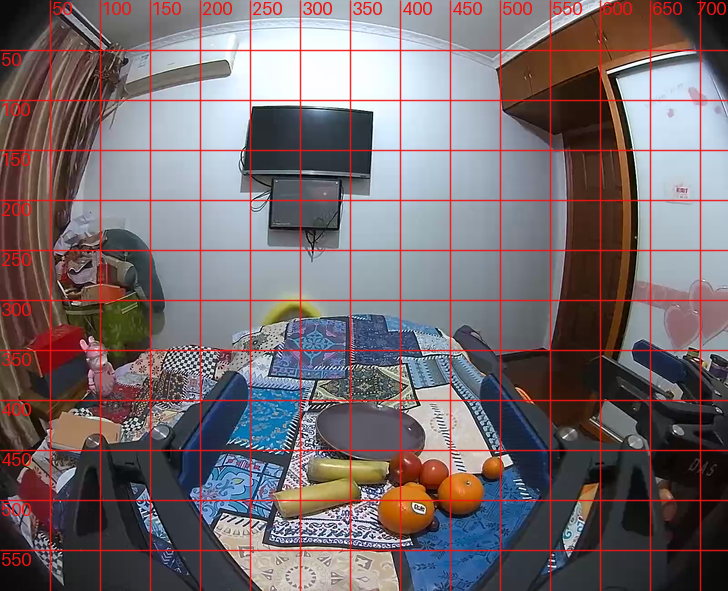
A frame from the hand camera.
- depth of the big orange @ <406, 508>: 0.24 meters
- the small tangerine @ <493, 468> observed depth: 0.34 meters
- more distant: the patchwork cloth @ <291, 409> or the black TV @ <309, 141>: the black TV
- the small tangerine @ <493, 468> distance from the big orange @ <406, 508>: 0.18 meters
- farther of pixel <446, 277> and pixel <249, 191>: pixel <446, 277>
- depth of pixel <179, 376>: 0.84 meters
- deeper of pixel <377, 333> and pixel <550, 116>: pixel <550, 116>
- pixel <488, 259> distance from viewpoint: 1.87 meters
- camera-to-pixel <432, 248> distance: 1.76 meters
